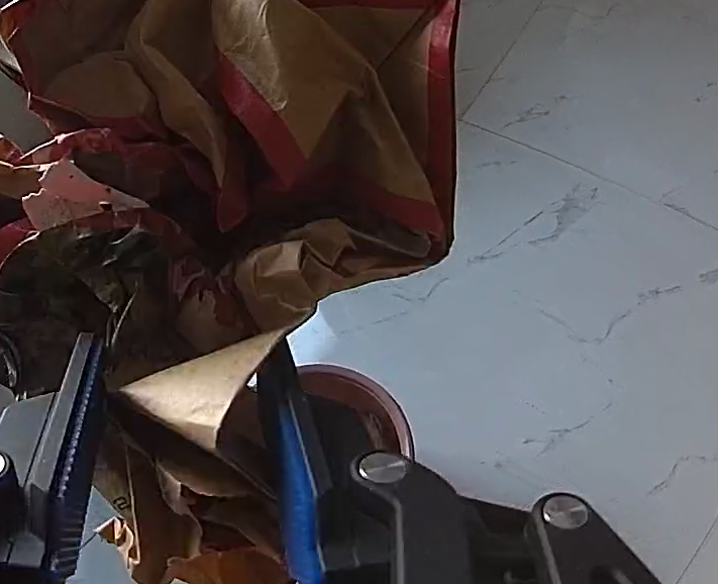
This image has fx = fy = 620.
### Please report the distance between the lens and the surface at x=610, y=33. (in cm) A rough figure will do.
123 cm

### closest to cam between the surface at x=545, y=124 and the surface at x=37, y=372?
The surface at x=37, y=372

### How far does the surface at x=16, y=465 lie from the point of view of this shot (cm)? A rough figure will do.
8 cm

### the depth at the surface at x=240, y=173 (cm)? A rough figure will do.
12 cm

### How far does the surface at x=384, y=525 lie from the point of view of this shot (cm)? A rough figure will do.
8 cm

